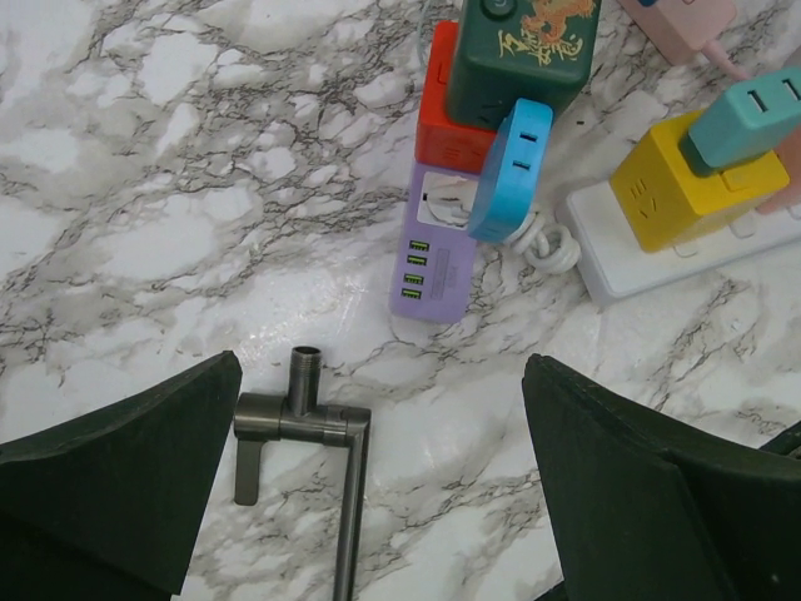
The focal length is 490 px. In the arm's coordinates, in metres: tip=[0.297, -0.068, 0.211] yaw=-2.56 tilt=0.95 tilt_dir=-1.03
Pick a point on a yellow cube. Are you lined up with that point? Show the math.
Yellow cube: pixel (671, 205)
Spot straight below the gripper: (379, 354)
Gap right in the picture: about 0.165 m
Gap up in the picture: about 0.084 m
Picture right, in the arm's axes = (cos(yaw), sin(yaw)) = (cos(-2.56), sin(-2.56)) = (-0.836, -0.549)
Picture up, in the arm's axes = (-sin(yaw), cos(yaw)) = (0.549, -0.836)
Move = gap right * picture right + gap up * picture up = 0.165 * (-0.836, -0.549) + 0.084 * (0.549, -0.836) = (-0.092, -0.161) m
Target = tip + move = (0.297, -0.068) + (-0.092, -0.161) = (0.205, -0.229) m
Distance to move = sqrt((-0.092)^2 + (-0.161)^2) = 0.185 m
Lined up (within 0.02 m)? 0.185 >= 0.02, so no
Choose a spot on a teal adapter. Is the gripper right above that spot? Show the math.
Teal adapter: pixel (757, 112)
Spot straight below the gripper: (379, 354)
Gap right in the picture: about 0.175 m
Gap up in the picture: about 0.113 m
Picture right, in the arm's axes = (cos(yaw), sin(yaw)) = (cos(-2.56), sin(-2.56)) = (-0.836, -0.549)
Picture up, in the arm's axes = (-sin(yaw), cos(yaw)) = (0.549, -0.836)
Move = gap right * picture right + gap up * picture up = 0.175 * (-0.836, -0.549) + 0.113 * (0.549, -0.836) = (-0.084, -0.191) m
Target = tip + move = (0.297, -0.068) + (-0.084, -0.191) = (0.213, -0.259) m
Distance to move = sqrt((-0.084)^2 + (-0.191)^2) = 0.209 m
Lined up (within 0.02 m)? 0.209 >= 0.02, so no
